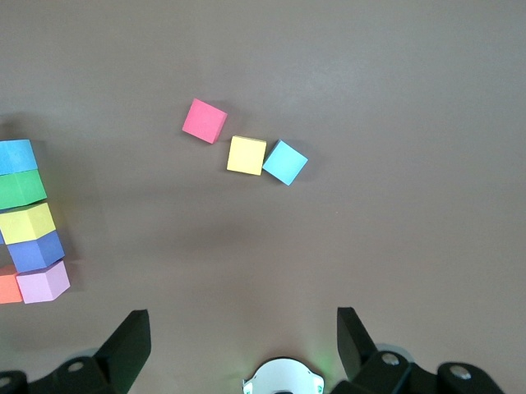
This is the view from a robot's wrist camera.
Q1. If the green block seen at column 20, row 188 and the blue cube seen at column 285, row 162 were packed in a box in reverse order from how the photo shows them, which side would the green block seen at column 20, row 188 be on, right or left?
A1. Right.

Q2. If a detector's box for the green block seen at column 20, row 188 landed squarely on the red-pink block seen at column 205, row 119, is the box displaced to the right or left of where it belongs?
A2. Right.

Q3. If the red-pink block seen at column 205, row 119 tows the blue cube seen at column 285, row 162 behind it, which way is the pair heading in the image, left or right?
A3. Left.

